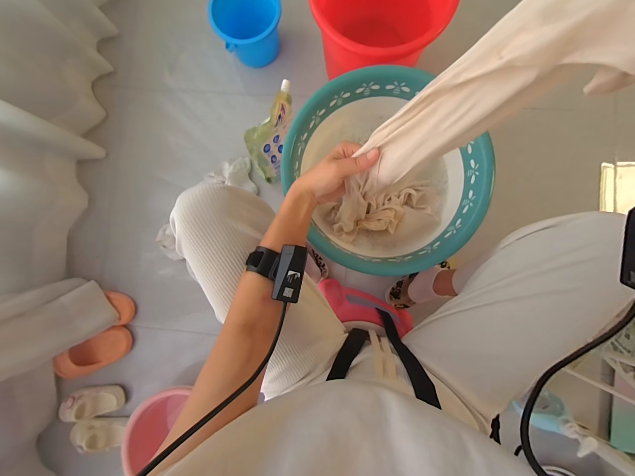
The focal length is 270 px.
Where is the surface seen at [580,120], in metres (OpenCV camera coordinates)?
(0.699, -0.313, 0.726)

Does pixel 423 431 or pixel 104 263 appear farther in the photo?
pixel 104 263

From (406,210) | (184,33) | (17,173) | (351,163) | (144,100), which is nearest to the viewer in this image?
(351,163)

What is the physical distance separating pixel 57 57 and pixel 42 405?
99.5cm

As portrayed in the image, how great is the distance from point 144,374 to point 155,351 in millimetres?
70

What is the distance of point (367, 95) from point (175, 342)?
0.935 meters

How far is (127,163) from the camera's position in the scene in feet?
3.066

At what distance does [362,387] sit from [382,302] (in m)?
0.508

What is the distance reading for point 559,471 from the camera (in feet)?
2.459

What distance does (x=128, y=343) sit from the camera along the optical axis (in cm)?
84.4

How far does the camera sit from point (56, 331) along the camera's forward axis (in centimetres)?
69.7

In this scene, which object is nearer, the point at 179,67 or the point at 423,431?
the point at 423,431

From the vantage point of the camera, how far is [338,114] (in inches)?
22.72

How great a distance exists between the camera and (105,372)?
2.682ft

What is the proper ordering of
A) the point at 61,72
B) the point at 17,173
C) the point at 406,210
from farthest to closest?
the point at 61,72
the point at 17,173
the point at 406,210

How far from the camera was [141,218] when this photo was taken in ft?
3.267

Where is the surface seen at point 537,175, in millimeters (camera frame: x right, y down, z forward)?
(674, -191, 837)

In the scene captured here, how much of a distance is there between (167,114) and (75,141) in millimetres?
302

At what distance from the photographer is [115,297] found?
2.705ft

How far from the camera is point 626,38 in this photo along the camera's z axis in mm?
174

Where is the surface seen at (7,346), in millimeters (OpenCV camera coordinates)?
(-689, 240, 608)

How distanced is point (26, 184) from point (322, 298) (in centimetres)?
80.1

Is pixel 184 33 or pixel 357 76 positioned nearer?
pixel 357 76
